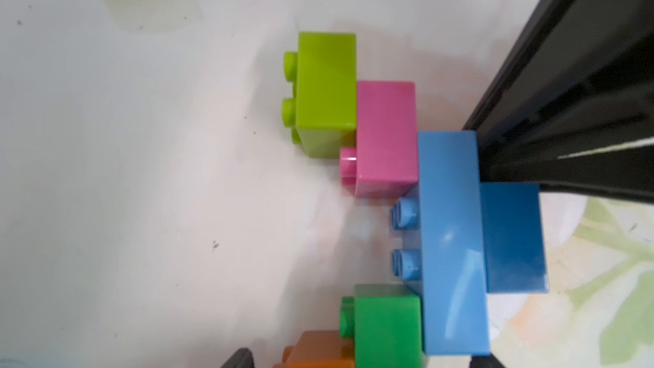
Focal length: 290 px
Question: If the image is read out row by row starting from the top, is the lime brick at pixel 325,88 reached before the green brick at pixel 387,354?
Answer: yes

Question: After rotating the image 360 degrees, does the light-blue brick at pixel 451,244 appear to the left of the lime brick at pixel 325,88?
Answer: no

Question: Numbering the items starting from the image's left edge, which gets number 1, the lime brick at pixel 325,88 or the light-blue brick at pixel 451,244?
Answer: the lime brick

Question: If a caption for this image read 'the pink brick at pixel 385,137 is on the left, the dark-blue brick at pixel 513,239 is on the right', would the caption contain an error?
Answer: no

Question: Splitting the picture with one vertical line so the dark-blue brick at pixel 513,239 and the green brick at pixel 387,354 land on different sides, which side gets the green brick at pixel 387,354: left or right?
Answer: left

